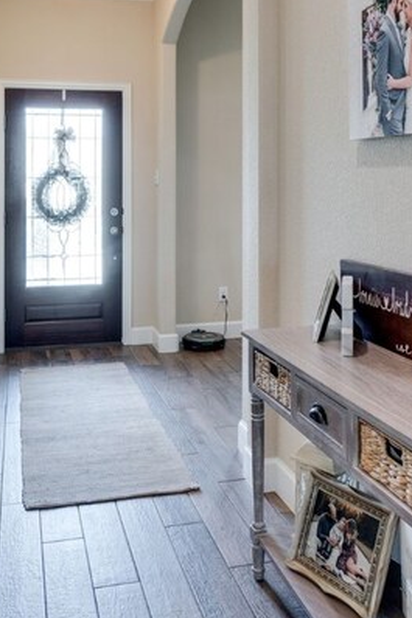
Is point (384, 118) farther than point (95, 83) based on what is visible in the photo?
No

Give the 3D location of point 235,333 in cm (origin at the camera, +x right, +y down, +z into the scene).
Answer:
(25, 16, 612)

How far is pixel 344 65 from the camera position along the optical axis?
2306 mm

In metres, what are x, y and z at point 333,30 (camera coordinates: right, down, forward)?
(0.45, -0.98, 2.36)

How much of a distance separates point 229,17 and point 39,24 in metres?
1.54

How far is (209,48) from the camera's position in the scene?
5534mm

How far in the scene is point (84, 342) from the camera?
584 centimetres

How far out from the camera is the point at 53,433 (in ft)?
12.6

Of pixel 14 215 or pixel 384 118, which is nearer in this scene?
pixel 384 118

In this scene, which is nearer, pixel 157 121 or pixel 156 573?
pixel 156 573

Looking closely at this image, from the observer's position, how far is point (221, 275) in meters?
5.99

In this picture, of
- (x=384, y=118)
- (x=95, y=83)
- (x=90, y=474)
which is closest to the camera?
(x=384, y=118)

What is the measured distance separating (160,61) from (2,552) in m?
3.87

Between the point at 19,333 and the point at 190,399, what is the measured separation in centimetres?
186

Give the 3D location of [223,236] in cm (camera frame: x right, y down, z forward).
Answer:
(14, -63, 590)

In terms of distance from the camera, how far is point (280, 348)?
7.20 ft

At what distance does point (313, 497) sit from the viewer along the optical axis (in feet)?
7.58

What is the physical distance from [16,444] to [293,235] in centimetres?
185

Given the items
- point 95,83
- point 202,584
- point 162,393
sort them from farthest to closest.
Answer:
point 95,83, point 162,393, point 202,584

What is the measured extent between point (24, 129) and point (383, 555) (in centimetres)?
437

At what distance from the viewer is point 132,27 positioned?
5.47 m

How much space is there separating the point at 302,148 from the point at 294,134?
10 centimetres

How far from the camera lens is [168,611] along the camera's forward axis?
238 centimetres
